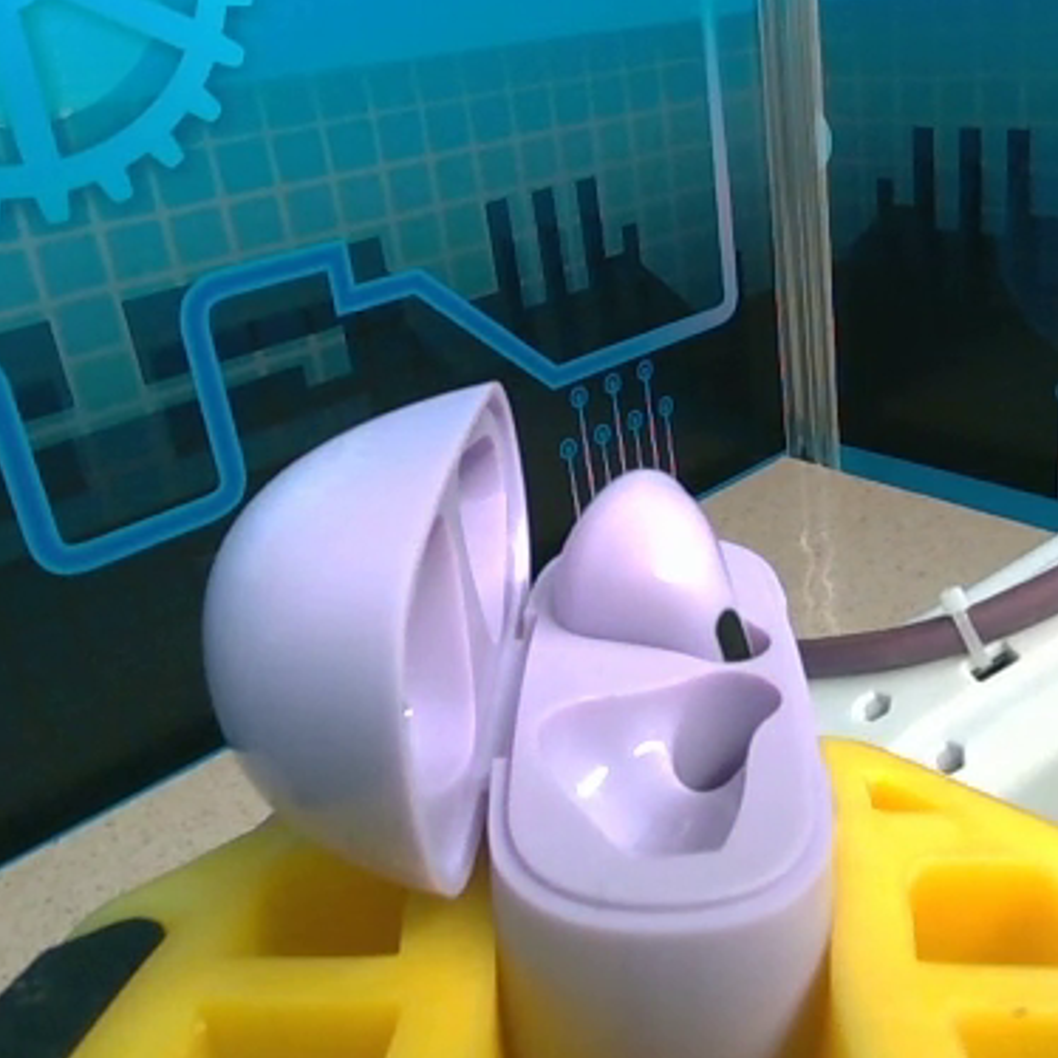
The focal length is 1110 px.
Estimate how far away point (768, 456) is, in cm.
107.1
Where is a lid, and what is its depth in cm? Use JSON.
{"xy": [363, 601], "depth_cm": 5.6}
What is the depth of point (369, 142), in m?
0.731
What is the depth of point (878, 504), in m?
0.928
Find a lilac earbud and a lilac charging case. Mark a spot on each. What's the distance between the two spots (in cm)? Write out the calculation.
Lilac earbud: at (640, 570), depth ≈ 7.8 cm
Lilac charging case: at (496, 725), depth ≈ 7.0 cm
Gap in the image plane ≈ 1.2 cm
Depth gap = 7.8 - 7.0 = 0.8 cm
Total distance = √(gap in the image plane² + depth gap²) = √(1.2² + 0.8²) = 1.4 cm
